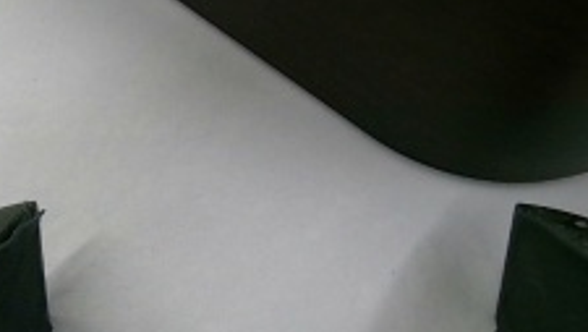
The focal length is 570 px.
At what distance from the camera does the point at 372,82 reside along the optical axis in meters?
0.116

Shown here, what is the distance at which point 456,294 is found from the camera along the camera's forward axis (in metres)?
0.111

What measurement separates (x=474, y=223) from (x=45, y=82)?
0.099 metres

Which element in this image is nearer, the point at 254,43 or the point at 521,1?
the point at 521,1

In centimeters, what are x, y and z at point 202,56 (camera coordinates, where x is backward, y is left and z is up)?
(-13.5, 2.2, 2.6)

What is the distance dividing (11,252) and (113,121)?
53 mm

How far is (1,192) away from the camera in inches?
4.41

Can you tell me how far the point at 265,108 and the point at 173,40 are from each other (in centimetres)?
2.9

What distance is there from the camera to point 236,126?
12.6cm

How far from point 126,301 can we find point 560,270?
0.072 metres

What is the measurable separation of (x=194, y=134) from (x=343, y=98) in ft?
0.108

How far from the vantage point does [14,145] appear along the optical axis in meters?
0.118

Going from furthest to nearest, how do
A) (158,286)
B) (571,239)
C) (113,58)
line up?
(113,58) > (158,286) > (571,239)

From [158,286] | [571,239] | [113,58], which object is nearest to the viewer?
[571,239]

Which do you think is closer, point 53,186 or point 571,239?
point 571,239

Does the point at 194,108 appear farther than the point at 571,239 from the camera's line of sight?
Yes

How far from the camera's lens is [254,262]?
4.34 inches

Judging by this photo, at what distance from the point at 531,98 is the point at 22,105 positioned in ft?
0.339

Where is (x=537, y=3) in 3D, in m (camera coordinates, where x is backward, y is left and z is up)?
(-0.087, -0.034, 0.023)

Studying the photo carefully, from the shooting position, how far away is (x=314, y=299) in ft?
0.354

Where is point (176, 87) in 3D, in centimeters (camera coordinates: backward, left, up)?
(-13.0, 2.7, 1.8)

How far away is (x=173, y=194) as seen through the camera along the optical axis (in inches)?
4.56

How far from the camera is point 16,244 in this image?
77 millimetres
